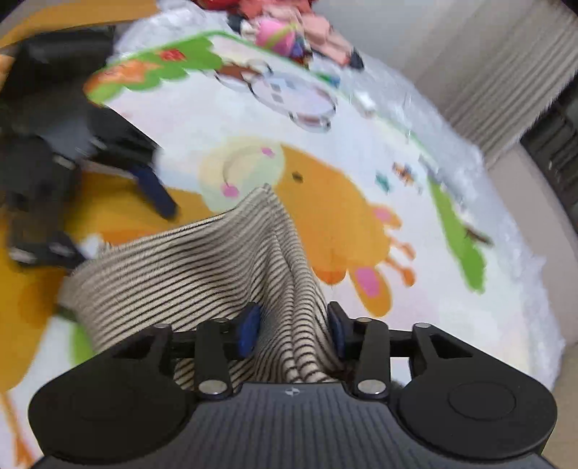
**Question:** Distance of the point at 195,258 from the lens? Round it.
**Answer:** About 0.14 metres

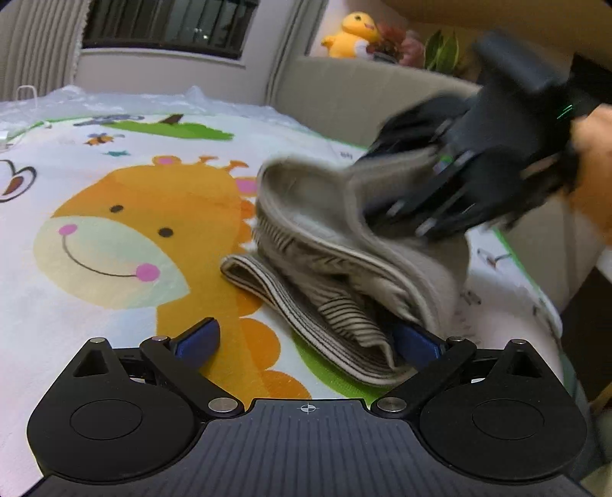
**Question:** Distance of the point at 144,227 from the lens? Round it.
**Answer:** About 0.21 metres

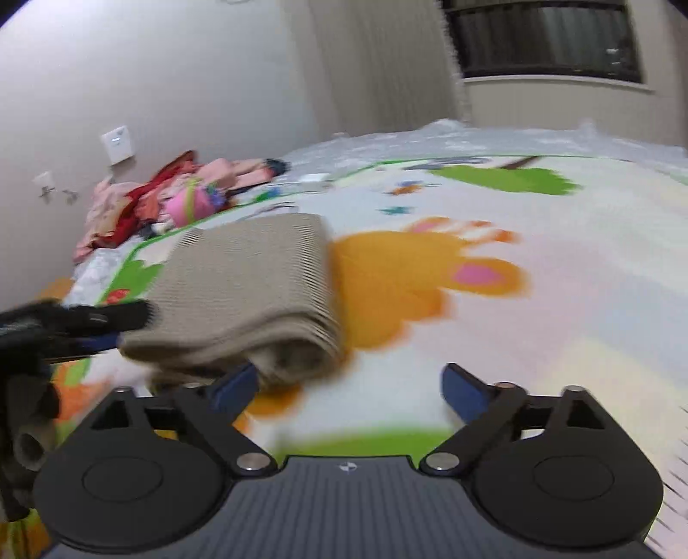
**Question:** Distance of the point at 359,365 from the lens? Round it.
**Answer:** About 0.20 metres

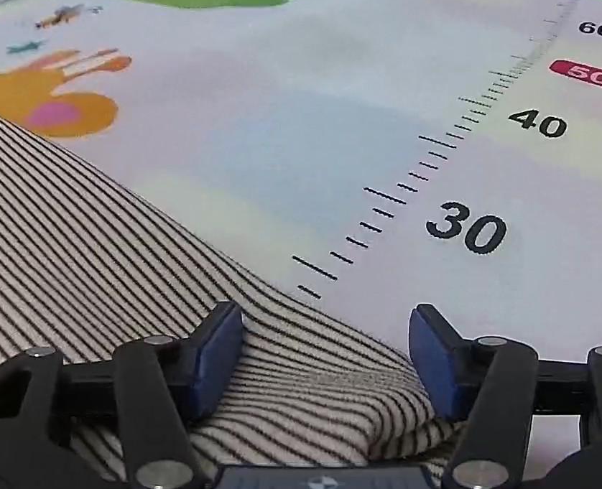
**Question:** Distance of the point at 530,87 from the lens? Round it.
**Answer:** About 0.29 metres

